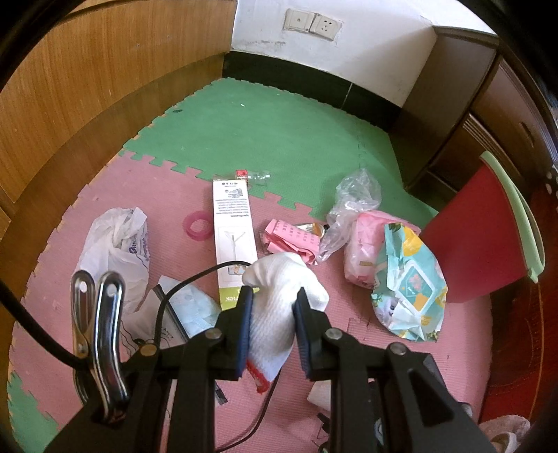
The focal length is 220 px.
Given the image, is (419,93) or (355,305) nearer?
(355,305)

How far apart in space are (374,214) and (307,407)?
0.30 m

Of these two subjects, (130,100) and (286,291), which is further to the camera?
(130,100)

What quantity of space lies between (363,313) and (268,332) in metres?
0.26

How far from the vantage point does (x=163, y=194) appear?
0.33m

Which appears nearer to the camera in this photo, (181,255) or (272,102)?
(181,255)

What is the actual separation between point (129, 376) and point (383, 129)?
907mm

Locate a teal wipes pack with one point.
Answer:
(408, 279)

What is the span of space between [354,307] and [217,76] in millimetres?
856

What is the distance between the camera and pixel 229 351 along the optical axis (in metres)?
0.07

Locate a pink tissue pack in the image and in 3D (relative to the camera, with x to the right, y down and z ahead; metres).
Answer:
(366, 251), at (0.139, 0.019, 0.283)

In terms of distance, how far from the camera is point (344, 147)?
510 millimetres

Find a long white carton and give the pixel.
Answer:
(233,230)

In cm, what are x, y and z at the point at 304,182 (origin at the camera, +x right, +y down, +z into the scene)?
(6.9, -11.0, 40.6)

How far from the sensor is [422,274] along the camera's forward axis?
27.8cm

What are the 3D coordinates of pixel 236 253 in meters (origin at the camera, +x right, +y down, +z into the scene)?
(-0.040, 0.018, 0.260)

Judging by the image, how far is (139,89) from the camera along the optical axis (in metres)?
0.32

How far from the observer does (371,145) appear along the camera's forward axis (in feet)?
1.84

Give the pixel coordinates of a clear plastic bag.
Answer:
[349,209]

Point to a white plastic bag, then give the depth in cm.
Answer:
(115,244), 22.5 cm

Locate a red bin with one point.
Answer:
[478, 244]

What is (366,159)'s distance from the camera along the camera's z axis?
0.51 m

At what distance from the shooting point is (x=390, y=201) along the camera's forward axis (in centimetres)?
43.7
